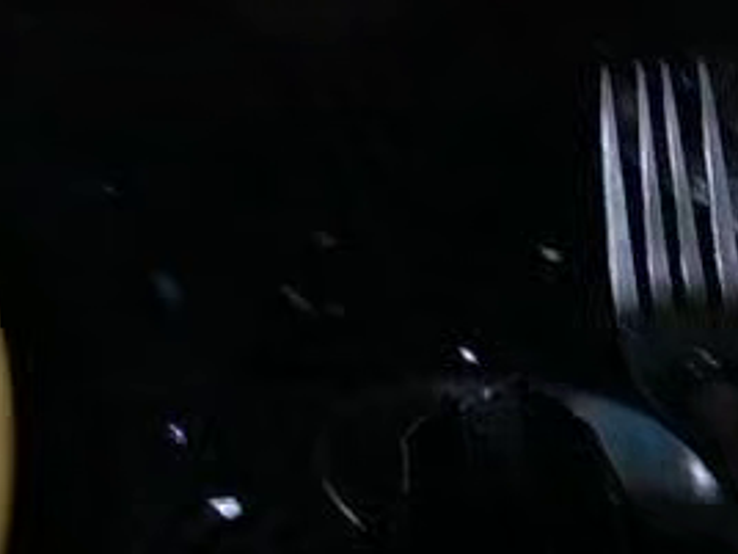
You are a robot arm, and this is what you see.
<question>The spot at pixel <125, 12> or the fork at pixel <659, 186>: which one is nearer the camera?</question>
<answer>fork at pixel <659, 186></answer>
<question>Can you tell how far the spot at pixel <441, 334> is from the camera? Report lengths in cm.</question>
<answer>19.3</answer>
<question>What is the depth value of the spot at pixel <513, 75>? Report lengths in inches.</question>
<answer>9.5</answer>
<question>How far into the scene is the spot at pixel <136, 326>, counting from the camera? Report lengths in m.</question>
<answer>0.196</answer>
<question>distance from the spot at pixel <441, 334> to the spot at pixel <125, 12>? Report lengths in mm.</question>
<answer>120</answer>
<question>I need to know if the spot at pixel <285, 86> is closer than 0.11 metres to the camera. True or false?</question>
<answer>False</answer>
